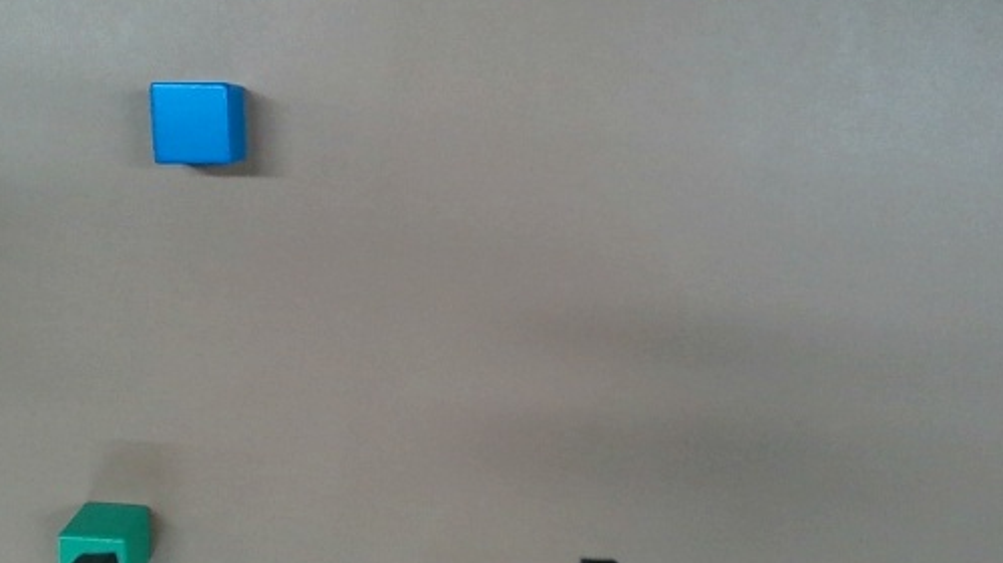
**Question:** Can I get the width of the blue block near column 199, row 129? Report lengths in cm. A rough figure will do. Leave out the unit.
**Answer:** 6

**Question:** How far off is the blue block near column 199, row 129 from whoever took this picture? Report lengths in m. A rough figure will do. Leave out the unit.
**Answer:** 0.48

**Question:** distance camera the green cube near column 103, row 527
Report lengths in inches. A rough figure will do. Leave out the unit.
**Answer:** 22

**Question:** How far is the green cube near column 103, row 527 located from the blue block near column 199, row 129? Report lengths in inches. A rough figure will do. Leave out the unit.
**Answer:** 12

